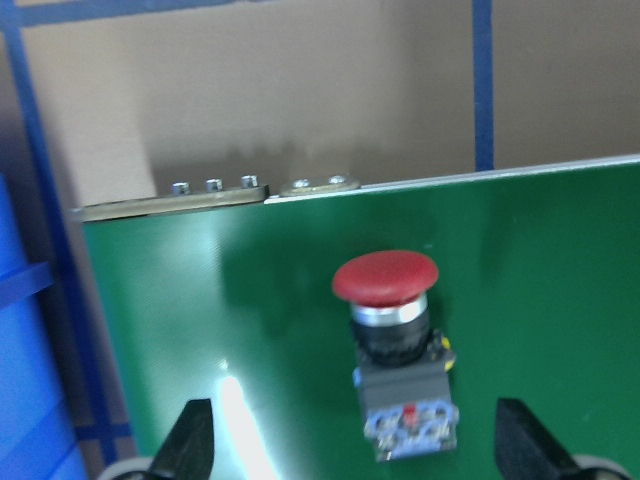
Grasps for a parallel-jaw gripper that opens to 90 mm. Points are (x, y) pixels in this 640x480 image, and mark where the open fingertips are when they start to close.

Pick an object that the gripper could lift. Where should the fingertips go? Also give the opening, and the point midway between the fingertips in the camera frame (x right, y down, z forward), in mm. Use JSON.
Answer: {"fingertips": [[329, 376], [480, 347]], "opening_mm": 66, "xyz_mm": [35, 51, 199]}

